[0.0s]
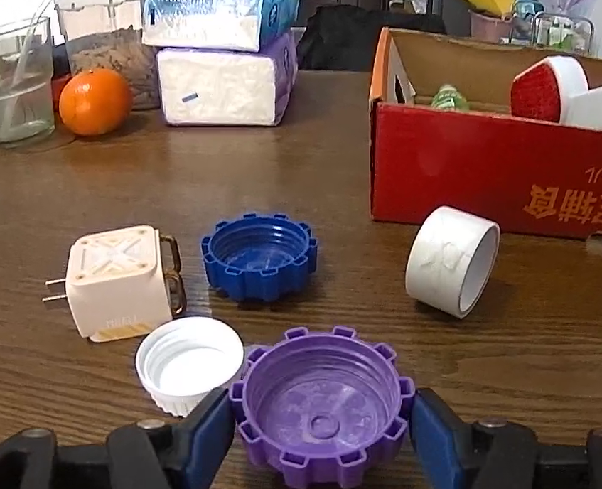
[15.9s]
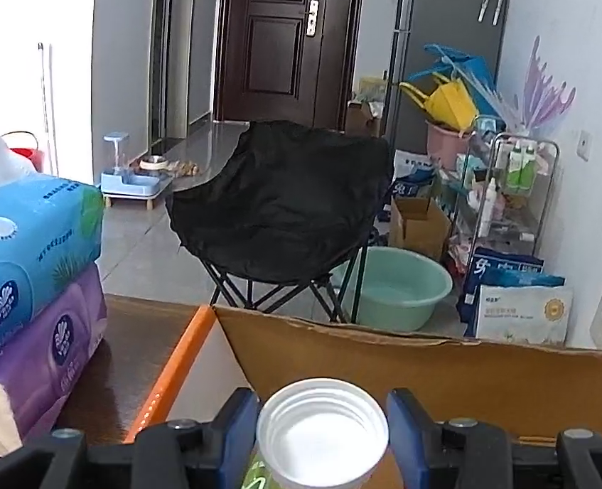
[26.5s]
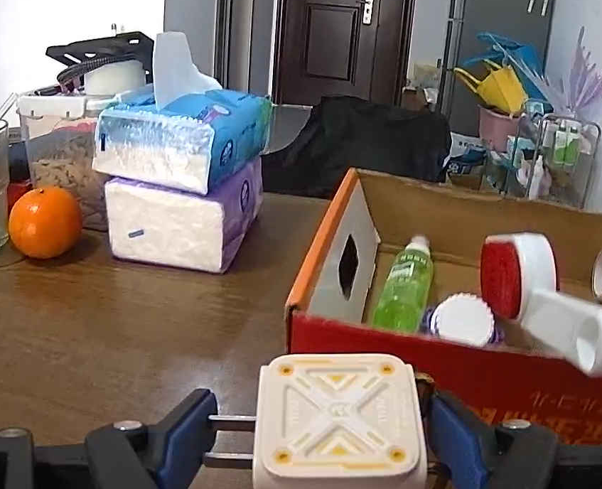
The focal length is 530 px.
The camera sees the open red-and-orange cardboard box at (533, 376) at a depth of 22.4 centimetres.
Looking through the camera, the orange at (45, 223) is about 39.8 centimetres away.
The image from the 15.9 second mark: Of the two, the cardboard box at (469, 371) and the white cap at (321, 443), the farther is the cardboard box.
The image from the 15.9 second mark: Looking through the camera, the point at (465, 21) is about 255.5 centimetres away.
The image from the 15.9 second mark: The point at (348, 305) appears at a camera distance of 168.2 centimetres.
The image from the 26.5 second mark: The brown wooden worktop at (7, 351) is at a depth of 30.5 centimetres.
